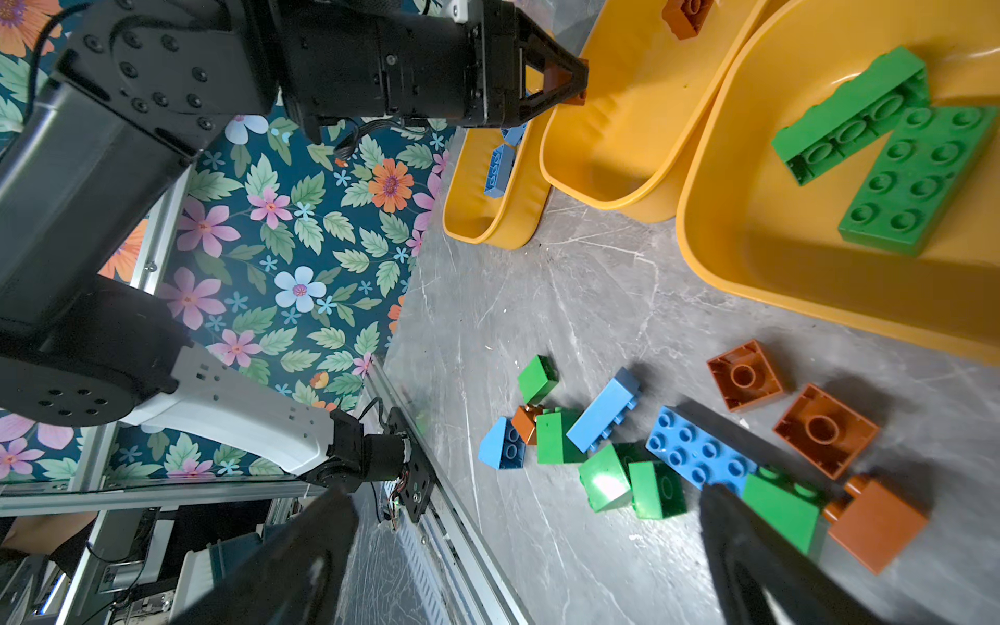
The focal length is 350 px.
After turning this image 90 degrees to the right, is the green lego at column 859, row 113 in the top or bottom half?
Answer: bottom
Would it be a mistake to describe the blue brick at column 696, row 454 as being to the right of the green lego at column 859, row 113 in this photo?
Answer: yes
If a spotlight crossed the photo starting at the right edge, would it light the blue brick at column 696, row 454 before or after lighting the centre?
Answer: before
